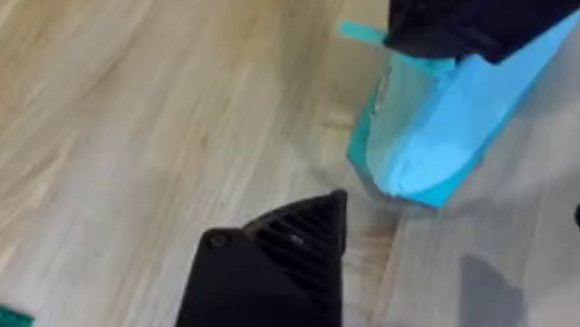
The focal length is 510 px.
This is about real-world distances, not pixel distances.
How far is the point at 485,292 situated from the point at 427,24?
20.2cm

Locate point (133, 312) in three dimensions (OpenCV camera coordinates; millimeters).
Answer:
(-96, 93, 332)

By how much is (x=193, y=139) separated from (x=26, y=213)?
116 millimetres

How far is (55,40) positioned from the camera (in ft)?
1.340

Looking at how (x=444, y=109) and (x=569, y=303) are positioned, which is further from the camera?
(x=569, y=303)

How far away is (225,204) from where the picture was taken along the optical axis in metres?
0.355

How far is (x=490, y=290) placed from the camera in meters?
0.326

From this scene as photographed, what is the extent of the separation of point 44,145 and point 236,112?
13.2 centimetres

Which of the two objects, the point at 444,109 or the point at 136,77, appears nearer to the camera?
the point at 444,109

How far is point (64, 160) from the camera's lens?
0.372 meters

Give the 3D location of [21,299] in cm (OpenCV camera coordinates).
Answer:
(-16.5, 8.4, 33.8)

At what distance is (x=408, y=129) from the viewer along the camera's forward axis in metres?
0.292

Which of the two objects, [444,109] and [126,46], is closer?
[444,109]

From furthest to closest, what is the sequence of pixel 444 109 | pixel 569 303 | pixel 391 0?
pixel 569 303 → pixel 444 109 → pixel 391 0

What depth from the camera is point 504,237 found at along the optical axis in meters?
0.338

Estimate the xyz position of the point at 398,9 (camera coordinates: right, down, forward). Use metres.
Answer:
(0.050, -0.071, 0.235)

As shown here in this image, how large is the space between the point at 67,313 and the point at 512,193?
0.994 feet

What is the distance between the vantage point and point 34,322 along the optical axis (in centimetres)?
33.2

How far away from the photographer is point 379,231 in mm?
344

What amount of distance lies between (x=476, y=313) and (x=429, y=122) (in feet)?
0.438

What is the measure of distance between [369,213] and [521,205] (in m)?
0.108

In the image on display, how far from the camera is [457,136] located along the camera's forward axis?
0.294 m

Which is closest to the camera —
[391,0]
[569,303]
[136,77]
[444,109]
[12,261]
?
[391,0]
